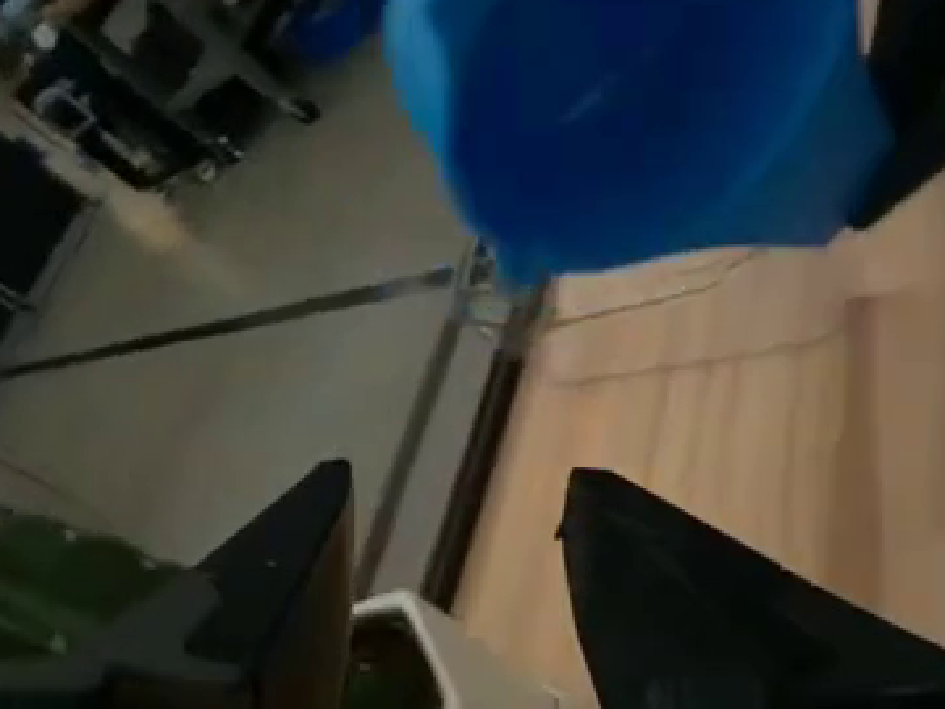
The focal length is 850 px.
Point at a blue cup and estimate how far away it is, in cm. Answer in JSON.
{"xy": [620, 14], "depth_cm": 16.5}
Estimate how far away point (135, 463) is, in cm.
304.2
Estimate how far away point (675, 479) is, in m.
0.538
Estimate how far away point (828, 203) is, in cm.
19.2
